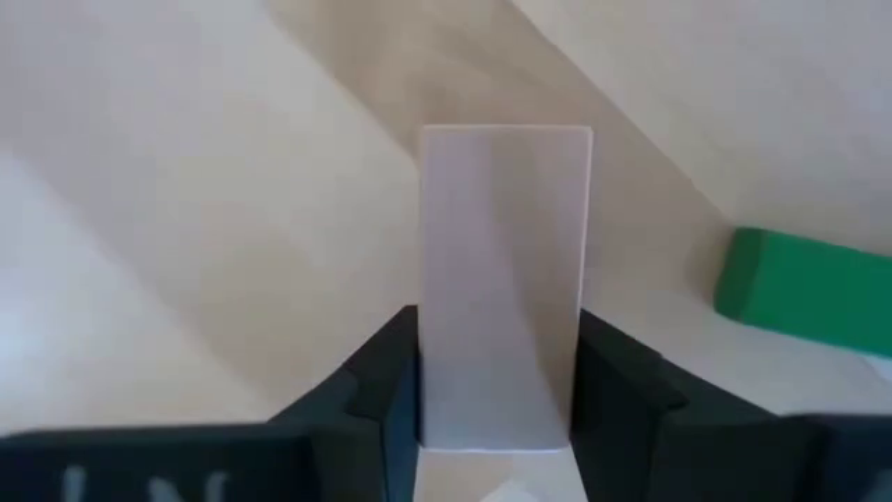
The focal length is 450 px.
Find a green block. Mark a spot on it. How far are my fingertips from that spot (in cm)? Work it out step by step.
Where the fingertips would meet: pixel (487, 323), depth ≈ 10.9 cm
Green block: pixel (803, 287), depth ≈ 11.1 cm
Ahead = object depth - fingertip depth = 11.1 - 10.9 = 0.2 cm
Right of the fingertips ≈ 7.9 cm
Down from the fingertips ≈ -0.8 cm
Distance = sqrt(ahead^2 + right^2 + down^2) = sqrt(0.2^2 + 7.9^2 + (-0.8)^2) = 7.9 cm
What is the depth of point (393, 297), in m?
0.139
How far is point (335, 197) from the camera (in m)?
0.139
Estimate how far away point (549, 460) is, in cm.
13.6
